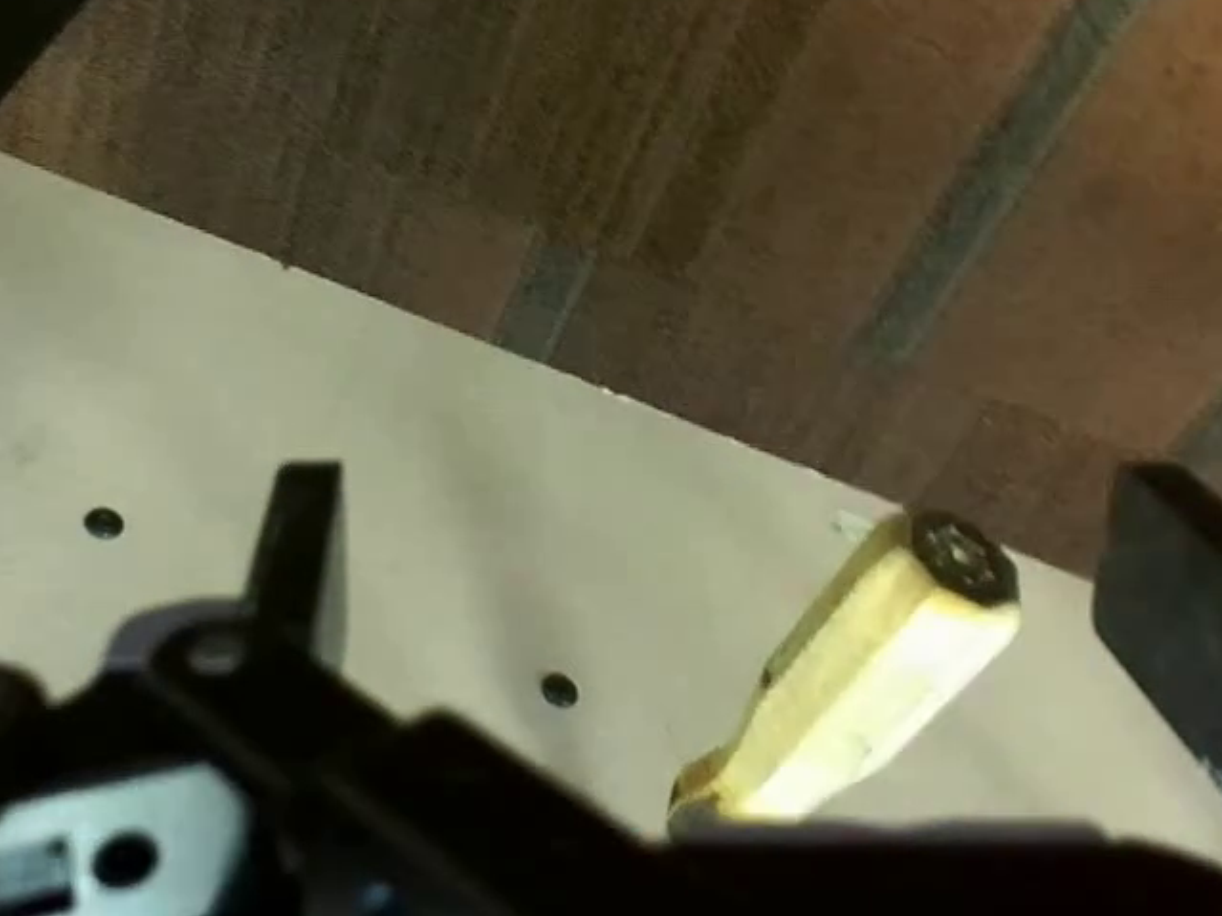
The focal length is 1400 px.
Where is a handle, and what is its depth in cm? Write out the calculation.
Pixel: (863, 668)
Opposite edges: (782, 643), (908, 742)
Apparent size = √((908 − 782)² + (742 − 643)²) = 160 px
Actual size ≈ 3.7 cm
Depth = focal length × actual size ÷ apparent size = 1400 × 3.7 ÷ 160 = 32.4 cm
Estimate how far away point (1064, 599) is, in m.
0.635
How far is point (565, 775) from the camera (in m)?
0.465
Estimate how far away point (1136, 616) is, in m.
0.151
